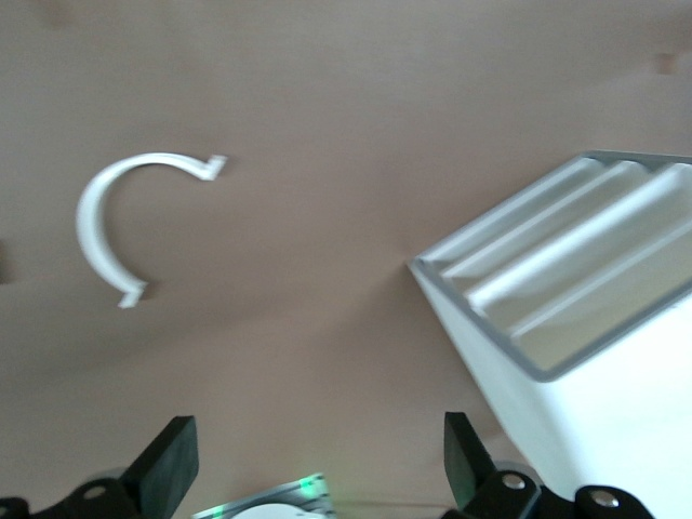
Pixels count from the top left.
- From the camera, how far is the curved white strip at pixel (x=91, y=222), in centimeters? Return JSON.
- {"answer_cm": 43.8}
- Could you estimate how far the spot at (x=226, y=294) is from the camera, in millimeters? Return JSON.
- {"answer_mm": 510}
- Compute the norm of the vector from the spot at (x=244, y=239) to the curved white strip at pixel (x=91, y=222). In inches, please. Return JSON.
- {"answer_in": 6.3}
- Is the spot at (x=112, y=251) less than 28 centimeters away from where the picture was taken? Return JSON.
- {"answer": false}
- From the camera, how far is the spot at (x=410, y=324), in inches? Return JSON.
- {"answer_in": 22.9}
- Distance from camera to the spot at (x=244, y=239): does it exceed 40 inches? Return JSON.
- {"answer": false}
